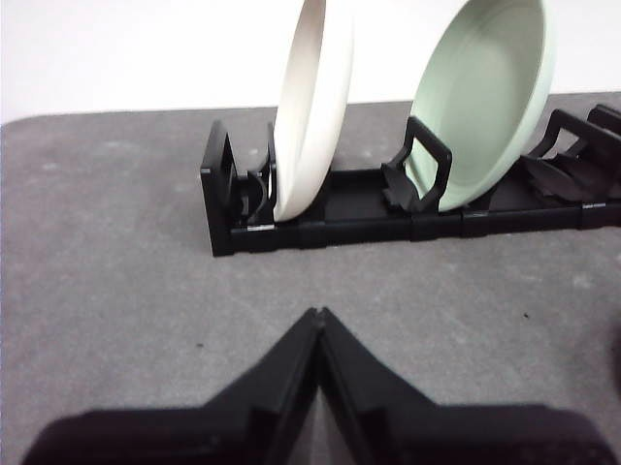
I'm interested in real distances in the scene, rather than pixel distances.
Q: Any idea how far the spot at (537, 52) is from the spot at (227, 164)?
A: The distance is about 0.251 meters.
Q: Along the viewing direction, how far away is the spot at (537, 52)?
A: Roughly 0.296 meters from the viewpoint.
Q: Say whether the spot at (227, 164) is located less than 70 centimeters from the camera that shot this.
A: Yes
